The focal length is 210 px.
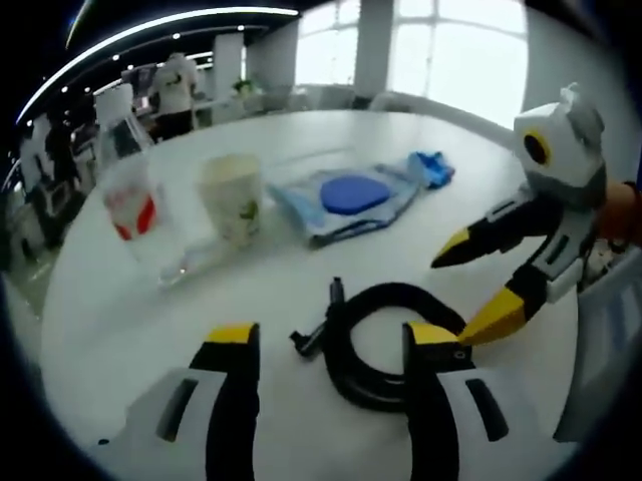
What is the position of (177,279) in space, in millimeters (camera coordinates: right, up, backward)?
(-146, -42, -162)

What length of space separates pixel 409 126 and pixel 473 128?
4.959 ft

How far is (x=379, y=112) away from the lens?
3.834 ft

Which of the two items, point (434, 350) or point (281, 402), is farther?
point (281, 402)

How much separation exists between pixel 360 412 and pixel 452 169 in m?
0.447

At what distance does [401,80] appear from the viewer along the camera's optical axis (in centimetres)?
204.9

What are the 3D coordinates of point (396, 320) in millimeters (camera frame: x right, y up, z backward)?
(52, -67, -152)

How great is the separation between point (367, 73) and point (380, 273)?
3.134 metres

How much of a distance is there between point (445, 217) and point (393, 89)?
275.9 cm

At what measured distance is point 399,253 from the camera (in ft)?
0.695

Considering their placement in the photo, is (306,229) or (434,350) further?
(306,229)

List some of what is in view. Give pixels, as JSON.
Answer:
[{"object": "white counter", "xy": [110, 301]}, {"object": "long curved ceiling light", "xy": [129, 31]}, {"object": "white pillar", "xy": [376, 45]}]

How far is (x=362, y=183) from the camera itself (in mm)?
297

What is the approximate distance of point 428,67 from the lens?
66.80 inches

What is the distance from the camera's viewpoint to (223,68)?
338.1cm

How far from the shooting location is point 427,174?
326 mm

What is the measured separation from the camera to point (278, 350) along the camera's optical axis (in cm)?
12.9

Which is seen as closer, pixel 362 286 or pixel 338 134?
pixel 362 286
